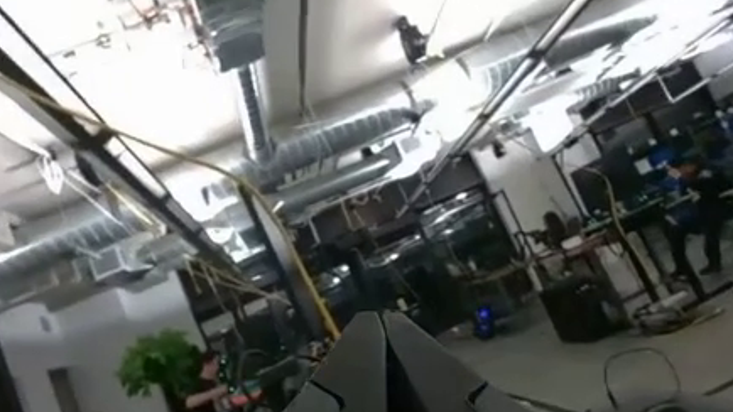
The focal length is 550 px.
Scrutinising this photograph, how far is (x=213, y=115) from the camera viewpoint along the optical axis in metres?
4.105

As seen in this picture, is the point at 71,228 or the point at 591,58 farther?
the point at 591,58

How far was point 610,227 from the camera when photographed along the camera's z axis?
4.714m

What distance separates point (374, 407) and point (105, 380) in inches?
223.14

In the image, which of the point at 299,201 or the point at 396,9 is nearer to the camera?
the point at 396,9

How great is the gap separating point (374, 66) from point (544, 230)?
2230 millimetres

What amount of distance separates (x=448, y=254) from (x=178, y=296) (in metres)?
2.675

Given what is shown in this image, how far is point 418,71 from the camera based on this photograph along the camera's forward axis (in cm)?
497.8

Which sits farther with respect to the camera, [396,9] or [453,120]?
[453,120]

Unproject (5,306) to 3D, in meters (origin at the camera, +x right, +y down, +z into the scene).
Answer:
(-3.340, 0.926, 4.832)

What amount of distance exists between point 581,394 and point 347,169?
287.9 centimetres

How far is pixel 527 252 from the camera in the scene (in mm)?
5314

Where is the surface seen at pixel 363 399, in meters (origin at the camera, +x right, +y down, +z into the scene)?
(0.000, 0.025, 0.069)

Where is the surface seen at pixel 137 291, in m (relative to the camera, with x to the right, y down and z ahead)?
(-2.228, 0.829, 5.181)

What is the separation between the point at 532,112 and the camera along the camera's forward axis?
533.1 centimetres

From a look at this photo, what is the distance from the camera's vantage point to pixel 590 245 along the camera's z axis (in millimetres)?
4965

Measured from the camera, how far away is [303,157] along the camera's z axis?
5.028m

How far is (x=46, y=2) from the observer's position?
246.7 cm

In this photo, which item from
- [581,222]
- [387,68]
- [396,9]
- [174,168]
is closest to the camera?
[396,9]

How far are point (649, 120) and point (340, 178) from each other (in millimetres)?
2853

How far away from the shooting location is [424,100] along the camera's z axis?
4981mm

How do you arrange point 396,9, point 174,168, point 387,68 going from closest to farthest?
point 396,9
point 174,168
point 387,68

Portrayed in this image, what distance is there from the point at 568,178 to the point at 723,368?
2306 mm
